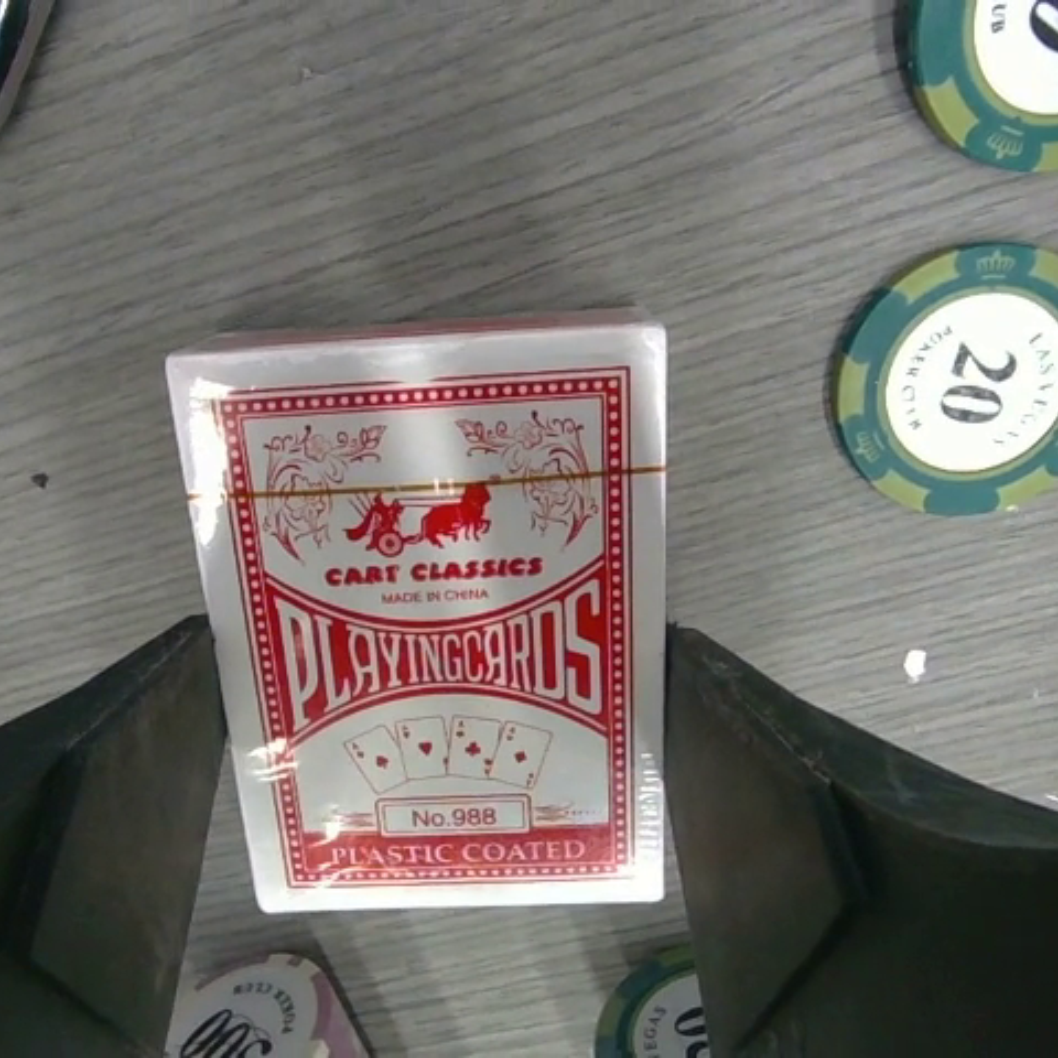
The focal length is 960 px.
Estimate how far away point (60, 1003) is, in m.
0.07
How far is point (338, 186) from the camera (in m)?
0.14
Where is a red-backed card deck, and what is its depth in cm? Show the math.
Location: (424, 461)
Endpoints: (213, 618), (662, 605)
Span in pixels = sqrt((662 - 213)**2 + (618 - 605)**2) = 449 px
Real span ~ 6.1 cm
Depth = focal length * real span / span in pixels = 960 * 6.1 / 449 = 13.0 cm
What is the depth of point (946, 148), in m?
0.13
